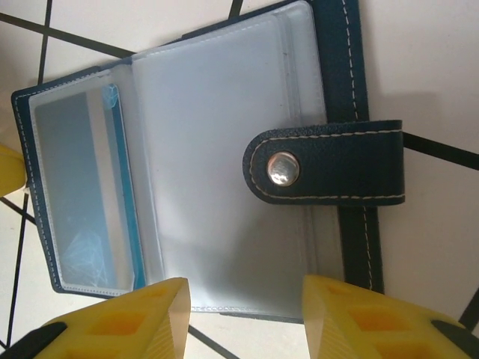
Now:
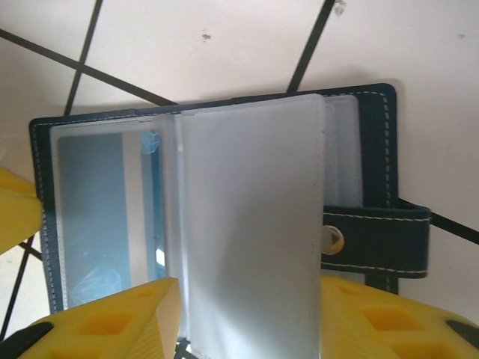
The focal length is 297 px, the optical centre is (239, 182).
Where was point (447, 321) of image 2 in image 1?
on the gripper
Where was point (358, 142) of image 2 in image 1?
[315, 56]
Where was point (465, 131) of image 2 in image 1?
[449, 21]
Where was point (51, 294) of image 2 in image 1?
[49, 261]
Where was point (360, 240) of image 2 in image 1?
[319, 166]
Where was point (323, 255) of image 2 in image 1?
[280, 188]
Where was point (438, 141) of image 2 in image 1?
[415, 41]
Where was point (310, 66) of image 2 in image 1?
out of view
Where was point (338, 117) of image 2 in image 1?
[291, 30]
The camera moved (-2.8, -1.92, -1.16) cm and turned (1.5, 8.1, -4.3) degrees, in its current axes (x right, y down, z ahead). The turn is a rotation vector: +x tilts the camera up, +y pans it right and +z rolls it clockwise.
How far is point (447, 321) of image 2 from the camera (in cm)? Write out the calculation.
In image 1: it moves with the camera, so can't triangulate
Depth ≈ 6.2 cm
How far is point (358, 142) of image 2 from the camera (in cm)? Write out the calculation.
In image 1: (315, 56)
Lens distortion: small
Without the rotation = (315, 56) rotated by (-1.5, -8.1, 4.3) degrees = (280, 73)
Disparity in x = 280 − 358 = -78 px
Pixels from centre = 280 − 239 = 41 px
Depth = (focal length × move right − pixels from centre × move ahead) / disparity = (297 × (-2.8) − 41 × (-1.16)) / (-78) = (-831.6 − (-47.56)) / (-78) = -784.04 / (-78) = 10.1 cm
